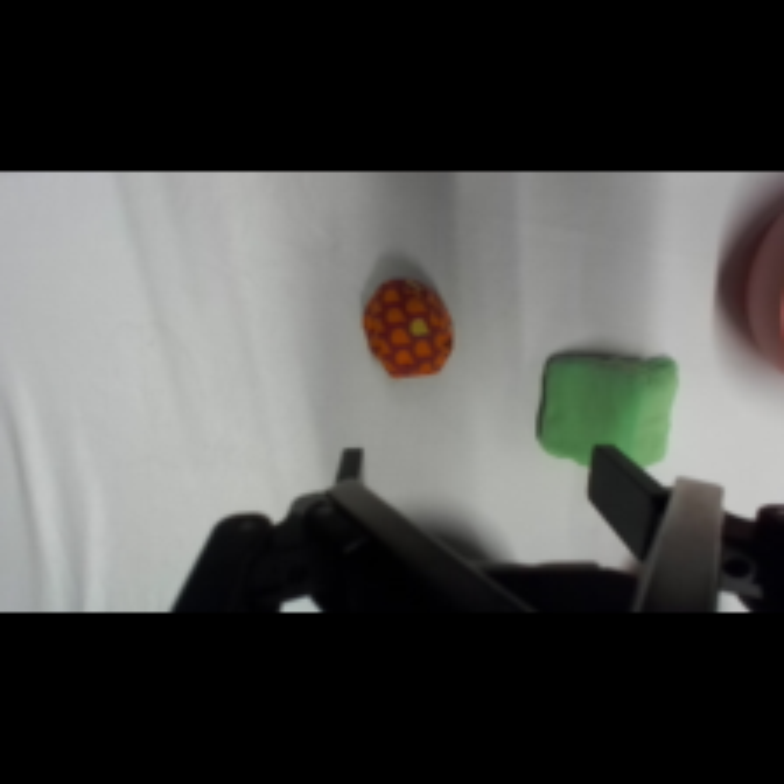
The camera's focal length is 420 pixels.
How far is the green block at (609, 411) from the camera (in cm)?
30.7
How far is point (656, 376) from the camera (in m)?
0.306
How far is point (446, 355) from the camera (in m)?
0.294
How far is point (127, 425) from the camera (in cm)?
34.6
